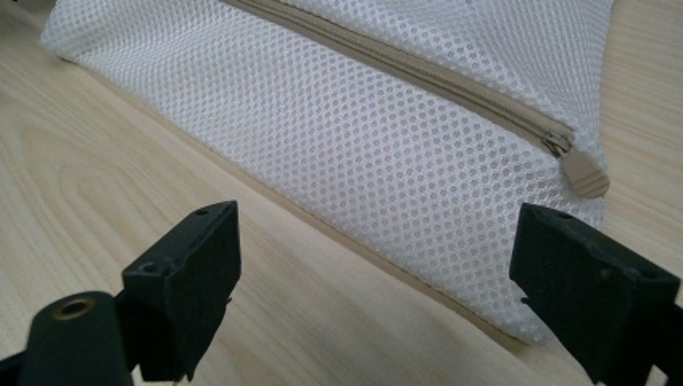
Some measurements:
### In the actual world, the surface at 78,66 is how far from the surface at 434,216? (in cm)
21.9

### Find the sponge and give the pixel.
No sponge in this image

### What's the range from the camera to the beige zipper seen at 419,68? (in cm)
13.6

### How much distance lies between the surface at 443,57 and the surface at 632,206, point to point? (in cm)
10.8

